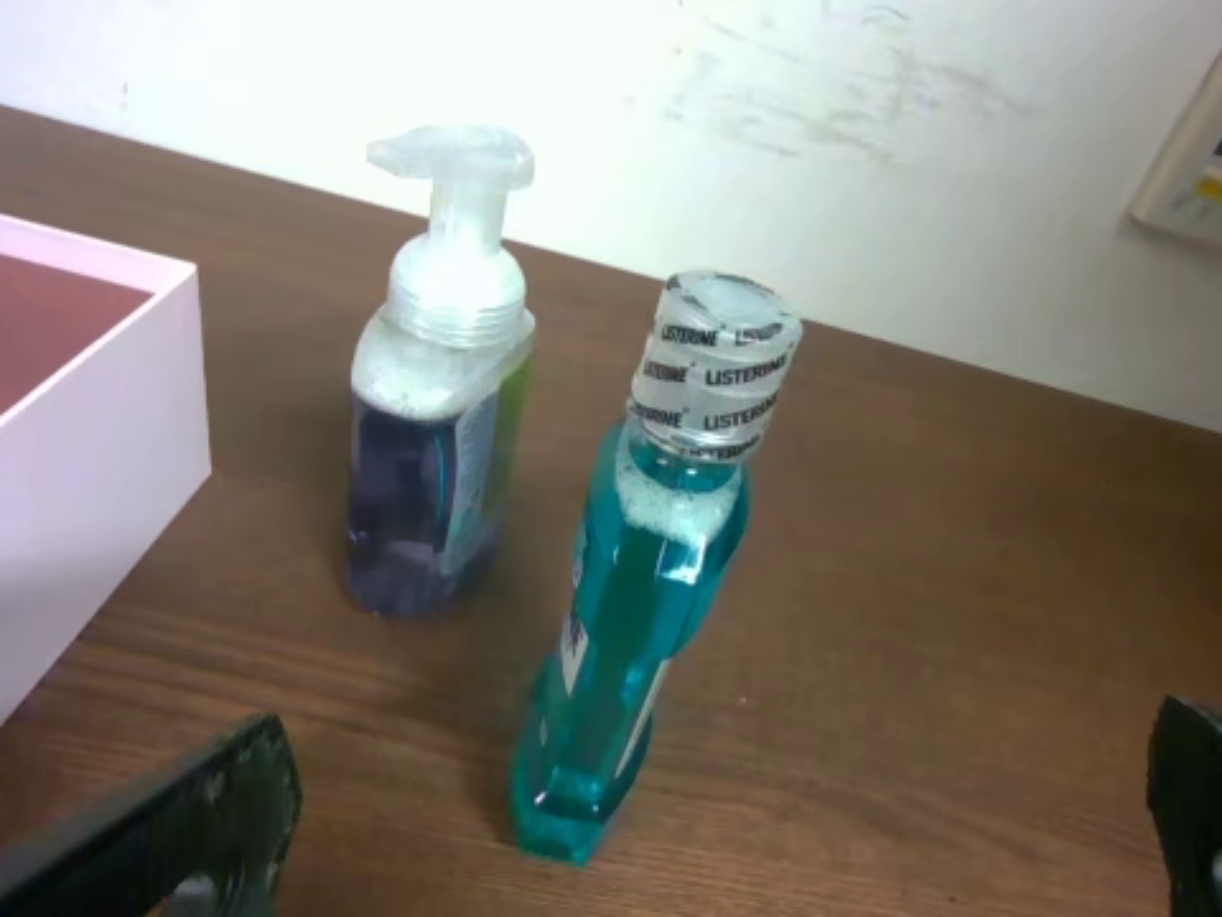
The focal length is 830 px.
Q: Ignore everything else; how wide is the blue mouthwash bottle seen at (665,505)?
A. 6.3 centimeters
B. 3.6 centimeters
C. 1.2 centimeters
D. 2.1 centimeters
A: B
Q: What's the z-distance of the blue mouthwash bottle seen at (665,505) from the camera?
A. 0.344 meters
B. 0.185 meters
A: B
